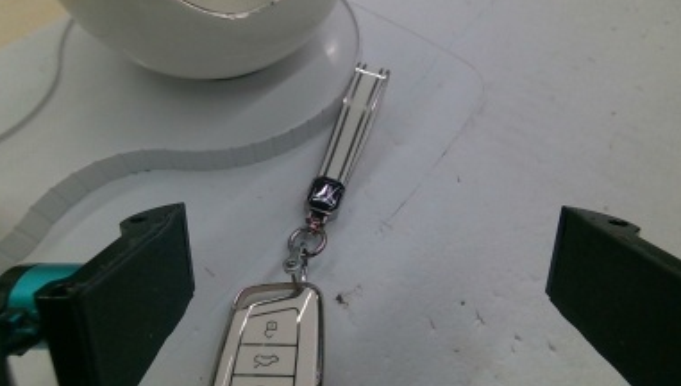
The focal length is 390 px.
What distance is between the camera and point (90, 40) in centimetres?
20.9

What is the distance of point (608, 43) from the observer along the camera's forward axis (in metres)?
0.261

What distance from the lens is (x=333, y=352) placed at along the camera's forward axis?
0.150 meters

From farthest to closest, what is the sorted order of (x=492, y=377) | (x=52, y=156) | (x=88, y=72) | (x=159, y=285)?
(x=88, y=72) → (x=52, y=156) → (x=492, y=377) → (x=159, y=285)

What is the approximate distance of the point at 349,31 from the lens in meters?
0.229

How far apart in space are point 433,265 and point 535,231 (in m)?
0.054

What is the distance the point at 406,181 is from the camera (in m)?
0.193

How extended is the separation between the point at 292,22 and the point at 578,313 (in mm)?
143

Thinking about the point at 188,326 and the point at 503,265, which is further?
the point at 503,265

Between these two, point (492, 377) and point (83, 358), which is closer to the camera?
point (83, 358)

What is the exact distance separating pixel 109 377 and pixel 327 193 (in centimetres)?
12.3

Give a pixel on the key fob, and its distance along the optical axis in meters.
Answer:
(267, 361), 0.132 meters

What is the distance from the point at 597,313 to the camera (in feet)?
0.273

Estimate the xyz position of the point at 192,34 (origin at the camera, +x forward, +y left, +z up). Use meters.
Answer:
(0.146, 0.057, 0.060)

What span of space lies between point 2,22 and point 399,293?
1.019 feet

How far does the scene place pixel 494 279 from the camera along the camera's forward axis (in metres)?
0.170

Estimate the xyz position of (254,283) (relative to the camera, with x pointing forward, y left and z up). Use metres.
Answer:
(0.161, 0.036, -0.038)

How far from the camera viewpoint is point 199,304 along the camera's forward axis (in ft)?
0.509
